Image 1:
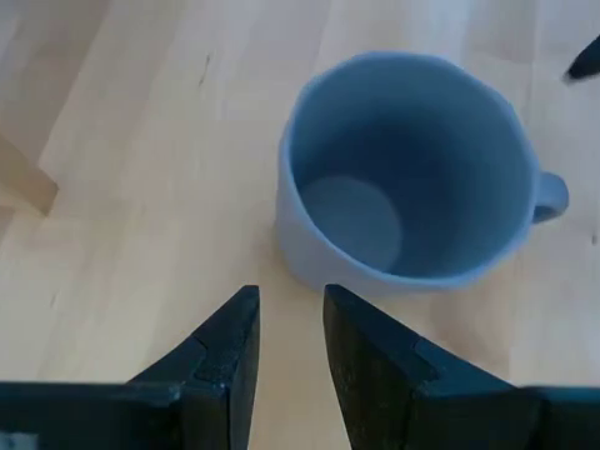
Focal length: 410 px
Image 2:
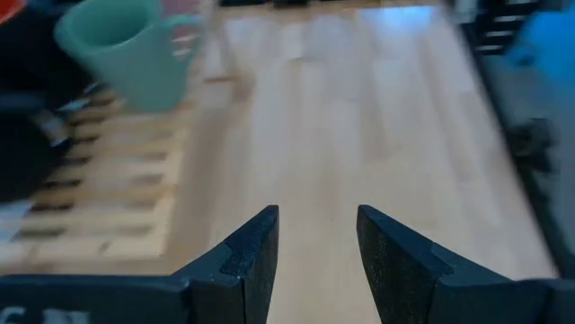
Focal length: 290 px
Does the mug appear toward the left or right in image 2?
left
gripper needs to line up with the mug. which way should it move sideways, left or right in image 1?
right
